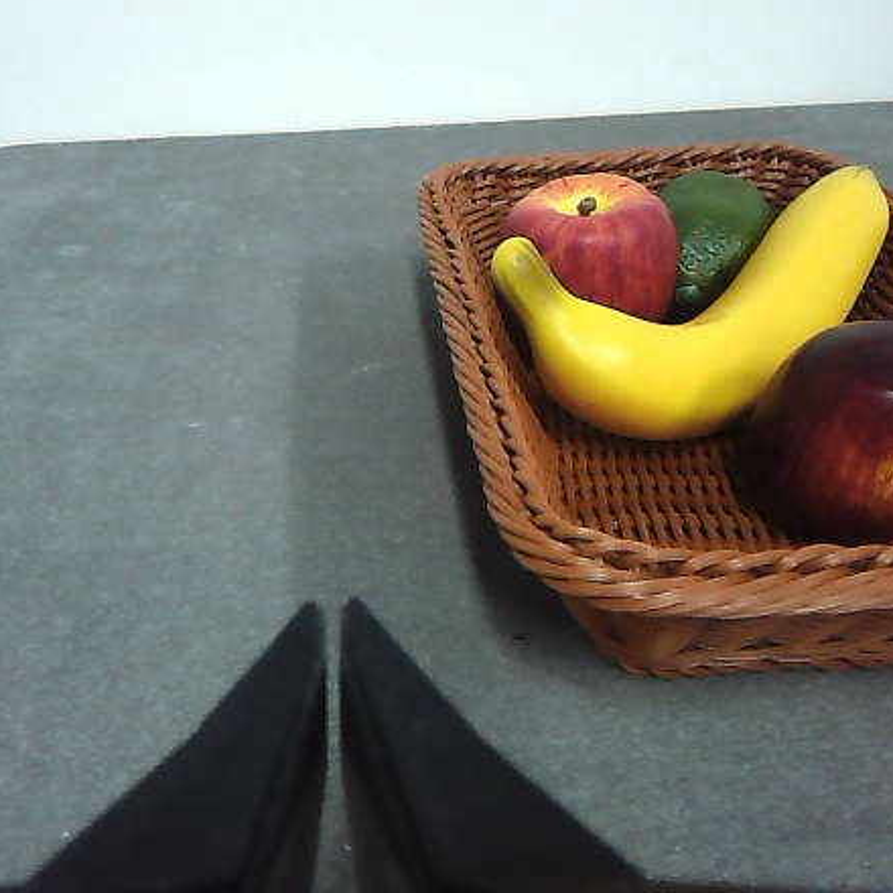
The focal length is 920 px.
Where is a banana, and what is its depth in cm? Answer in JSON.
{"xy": [646, 380], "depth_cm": 29.8}
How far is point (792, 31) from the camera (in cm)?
68.0
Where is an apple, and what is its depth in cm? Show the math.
Location: (599, 228)
Edge pixels: (514, 207), (676, 261)
Apparent size = √((676 - 514)² + (261 - 207)²) = 171 px
True size ≈ 6.3 cm
Distance from the camera = focal length × true size / apparent size = 920 × 6.3 / 171 = 33.9 cm
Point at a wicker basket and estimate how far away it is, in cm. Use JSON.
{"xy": [680, 583], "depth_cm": 20.4}
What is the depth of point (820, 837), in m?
0.216
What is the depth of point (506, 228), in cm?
36.0
